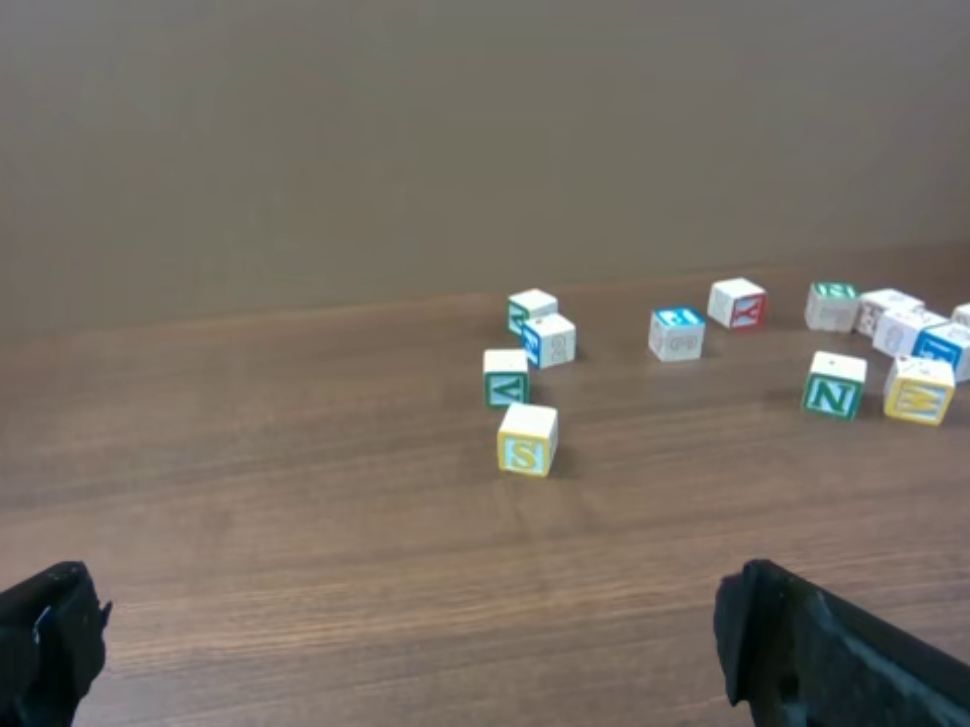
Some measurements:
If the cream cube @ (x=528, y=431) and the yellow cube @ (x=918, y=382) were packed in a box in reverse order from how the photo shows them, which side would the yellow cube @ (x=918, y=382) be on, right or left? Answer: Left.
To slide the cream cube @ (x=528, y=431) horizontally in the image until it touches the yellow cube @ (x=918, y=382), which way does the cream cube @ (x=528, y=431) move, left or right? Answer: Right.
